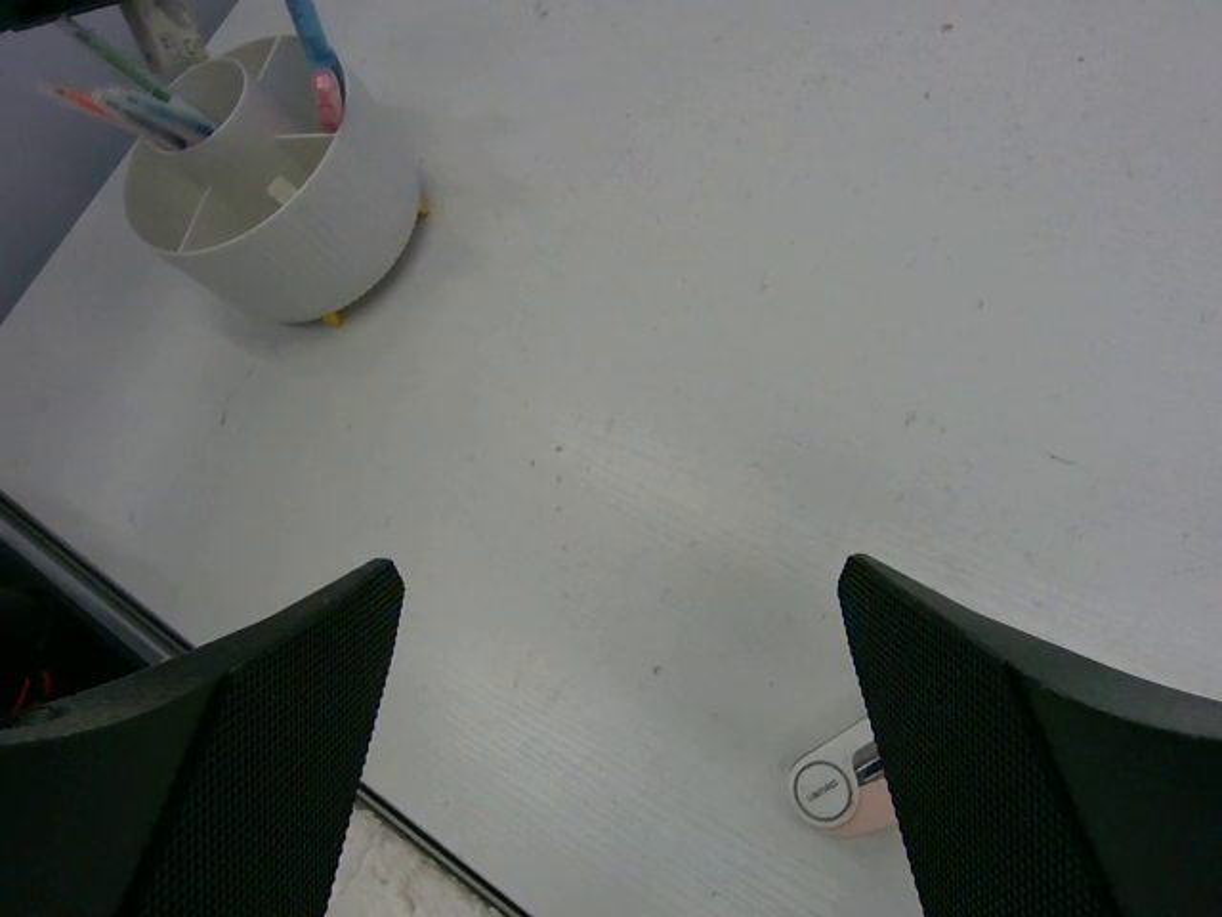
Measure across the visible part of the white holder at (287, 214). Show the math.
Actual span ≈ 14.1 cm
Edges: (213, 290), (348, 68)
Apparent span = sqrt((348 - 213)^2 + (290 - 68)^2) = 260 px
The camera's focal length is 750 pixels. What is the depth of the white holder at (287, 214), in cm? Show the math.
Distance from the camera = focal length * actual span / apparent span = 750 * 14.1 / 260 = 40.7 cm
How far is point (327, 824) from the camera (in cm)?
11.3
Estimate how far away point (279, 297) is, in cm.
42.3
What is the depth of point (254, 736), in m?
0.092
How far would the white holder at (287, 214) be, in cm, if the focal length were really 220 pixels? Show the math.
Distance from the camera = focal length * actual span / apparent span = 220 * 14.1 / 260 = 11.9 cm
